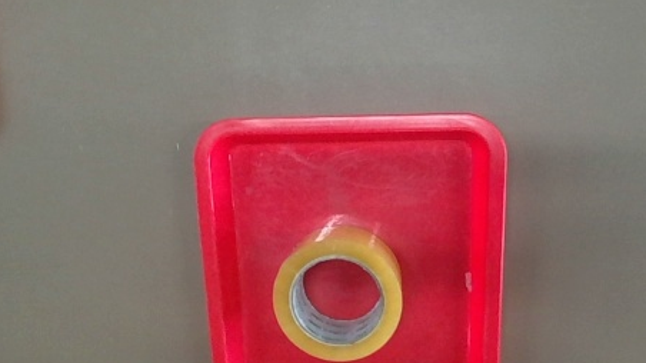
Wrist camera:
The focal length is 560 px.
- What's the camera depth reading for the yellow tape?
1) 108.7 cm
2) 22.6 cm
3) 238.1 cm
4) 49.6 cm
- 4) 49.6 cm
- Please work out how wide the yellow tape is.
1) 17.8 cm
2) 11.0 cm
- 2) 11.0 cm
